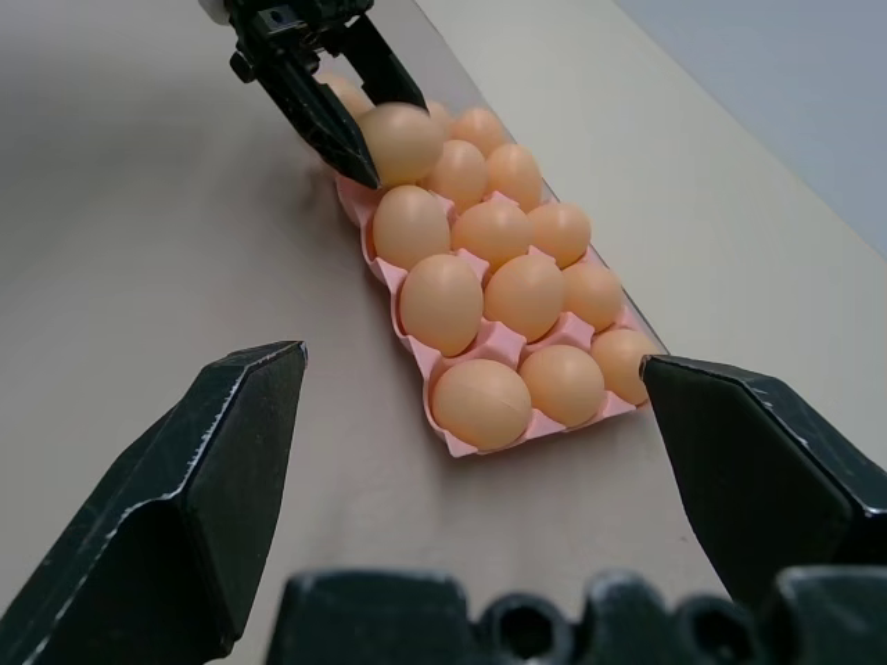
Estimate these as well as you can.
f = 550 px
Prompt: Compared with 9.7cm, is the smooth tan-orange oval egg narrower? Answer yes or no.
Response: Yes

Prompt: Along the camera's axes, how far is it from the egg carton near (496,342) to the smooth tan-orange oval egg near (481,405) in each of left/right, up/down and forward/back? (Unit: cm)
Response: left: 1.0; down: 2.4; back: 3.3

